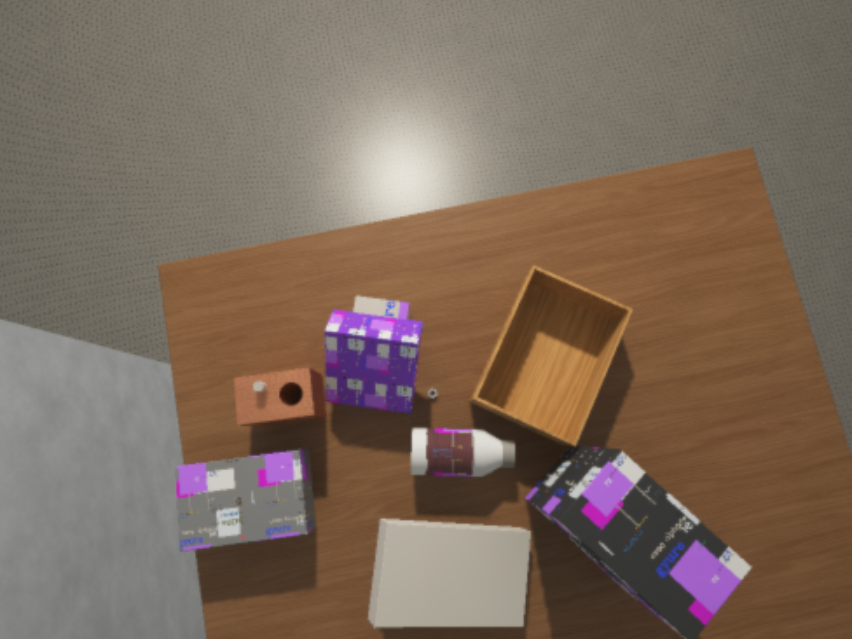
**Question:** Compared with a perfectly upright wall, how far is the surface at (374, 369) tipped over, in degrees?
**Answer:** 44

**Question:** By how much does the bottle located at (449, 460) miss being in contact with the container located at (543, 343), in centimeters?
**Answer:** 2.0

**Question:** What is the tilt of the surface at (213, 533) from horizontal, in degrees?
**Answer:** 0

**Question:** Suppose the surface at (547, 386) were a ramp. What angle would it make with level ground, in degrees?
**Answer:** 0

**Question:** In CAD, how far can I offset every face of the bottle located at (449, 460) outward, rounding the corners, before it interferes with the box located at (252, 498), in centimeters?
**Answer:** 11.3

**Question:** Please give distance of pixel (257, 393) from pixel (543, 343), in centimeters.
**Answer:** 32.3

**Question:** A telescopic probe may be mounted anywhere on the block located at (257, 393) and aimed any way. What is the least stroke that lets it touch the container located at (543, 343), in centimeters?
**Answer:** 16.5

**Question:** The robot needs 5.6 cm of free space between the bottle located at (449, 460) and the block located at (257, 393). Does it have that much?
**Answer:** Yes

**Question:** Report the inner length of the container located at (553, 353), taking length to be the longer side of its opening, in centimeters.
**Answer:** 15.3

